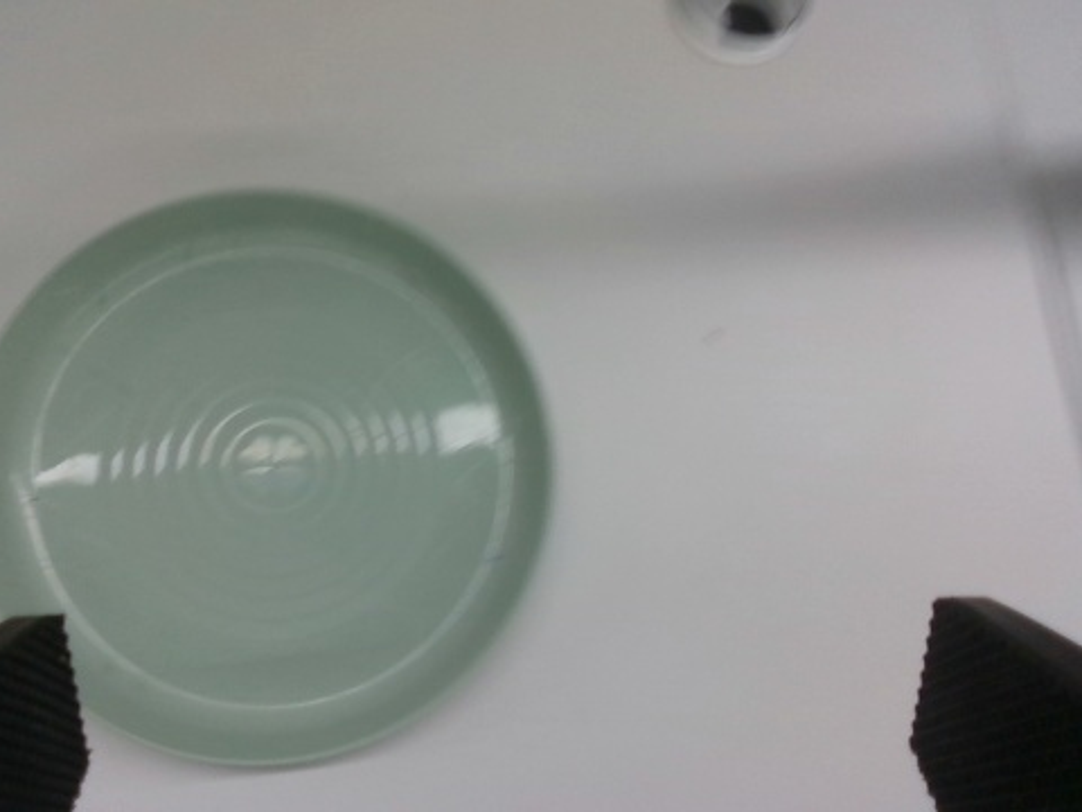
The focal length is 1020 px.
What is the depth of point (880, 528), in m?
0.346
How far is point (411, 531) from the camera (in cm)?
33.2
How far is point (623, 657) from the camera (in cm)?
33.3
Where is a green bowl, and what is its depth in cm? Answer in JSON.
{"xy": [260, 443], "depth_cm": 33.2}
